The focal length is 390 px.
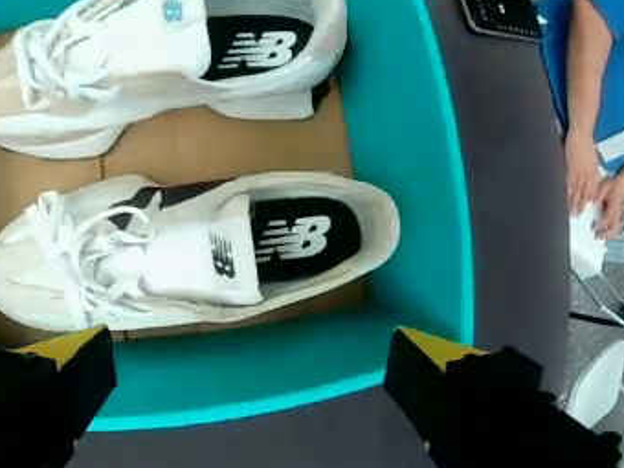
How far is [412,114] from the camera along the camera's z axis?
233mm

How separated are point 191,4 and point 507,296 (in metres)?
0.415

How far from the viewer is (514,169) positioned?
399 millimetres

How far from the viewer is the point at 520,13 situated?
0.398 meters

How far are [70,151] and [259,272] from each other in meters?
0.168

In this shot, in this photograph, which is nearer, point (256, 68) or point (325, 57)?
point (325, 57)

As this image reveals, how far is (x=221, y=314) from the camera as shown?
0.197 m

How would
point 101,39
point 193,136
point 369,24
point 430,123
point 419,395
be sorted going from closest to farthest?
point 419,395
point 101,39
point 430,123
point 369,24
point 193,136

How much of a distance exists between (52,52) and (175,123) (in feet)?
0.399

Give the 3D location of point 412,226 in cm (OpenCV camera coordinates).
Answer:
(6.8, -0.4, 25.6)

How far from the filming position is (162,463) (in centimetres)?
29.7

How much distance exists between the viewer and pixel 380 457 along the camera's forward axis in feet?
1.189

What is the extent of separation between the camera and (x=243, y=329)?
0.301 metres

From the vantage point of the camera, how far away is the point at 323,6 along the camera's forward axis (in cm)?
19.8

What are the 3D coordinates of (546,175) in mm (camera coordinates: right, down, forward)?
(296, -63, 417)

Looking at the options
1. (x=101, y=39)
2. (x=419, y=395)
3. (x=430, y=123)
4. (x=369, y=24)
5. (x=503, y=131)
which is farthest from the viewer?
(x=503, y=131)

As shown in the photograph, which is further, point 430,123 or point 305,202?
point 305,202

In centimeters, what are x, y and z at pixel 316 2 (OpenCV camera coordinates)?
(0.7, -13.9, 20.4)

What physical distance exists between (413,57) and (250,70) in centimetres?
11.8

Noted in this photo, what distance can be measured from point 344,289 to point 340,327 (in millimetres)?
57

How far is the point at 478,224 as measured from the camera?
382 millimetres

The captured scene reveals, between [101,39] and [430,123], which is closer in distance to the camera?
[101,39]

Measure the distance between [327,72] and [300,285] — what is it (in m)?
0.143
